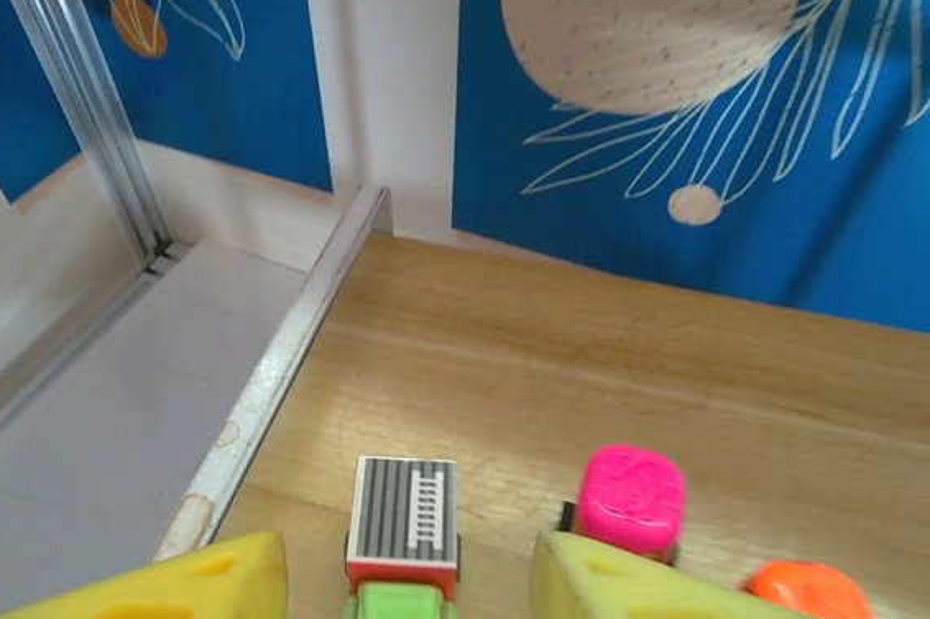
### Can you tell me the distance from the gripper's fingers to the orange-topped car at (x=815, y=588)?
About 10.7 cm from the orange-topped car at (x=815, y=588).

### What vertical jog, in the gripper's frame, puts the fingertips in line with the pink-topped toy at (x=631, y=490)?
Shift 3.7 cm down.

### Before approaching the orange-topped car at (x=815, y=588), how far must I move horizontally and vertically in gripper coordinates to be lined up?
Go 9.1 cm right and 4.3 cm down.

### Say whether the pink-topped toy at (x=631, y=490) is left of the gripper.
no

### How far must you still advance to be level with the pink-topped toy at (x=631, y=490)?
6.0 cm along the approach axis.

